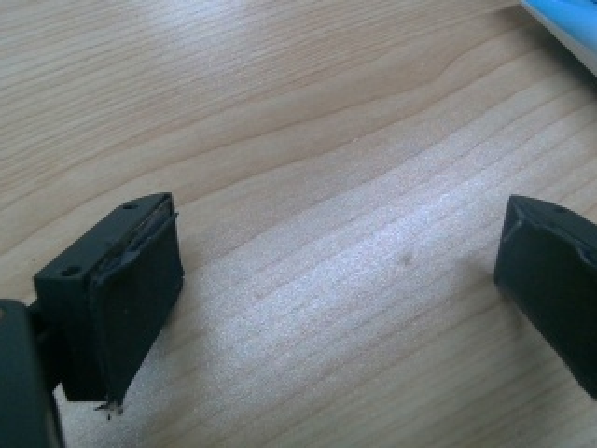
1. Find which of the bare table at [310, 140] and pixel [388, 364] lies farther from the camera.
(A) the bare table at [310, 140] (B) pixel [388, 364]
(A) the bare table at [310, 140]
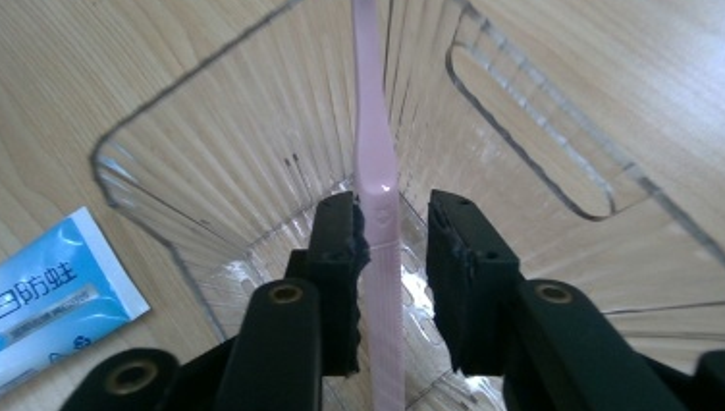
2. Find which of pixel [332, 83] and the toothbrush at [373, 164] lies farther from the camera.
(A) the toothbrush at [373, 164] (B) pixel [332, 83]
(B) pixel [332, 83]
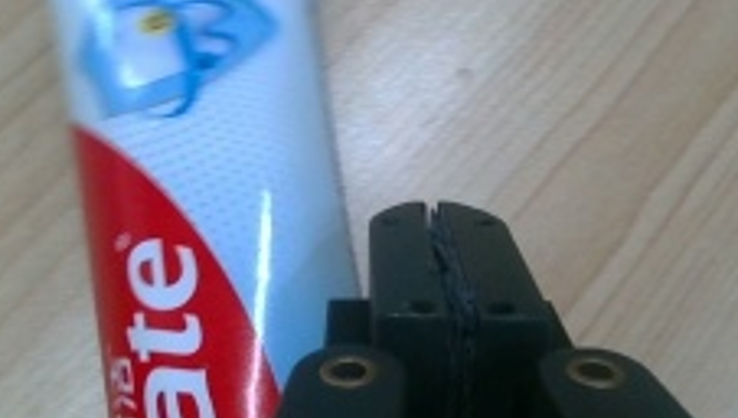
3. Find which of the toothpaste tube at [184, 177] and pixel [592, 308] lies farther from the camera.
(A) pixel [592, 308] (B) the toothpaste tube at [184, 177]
(A) pixel [592, 308]
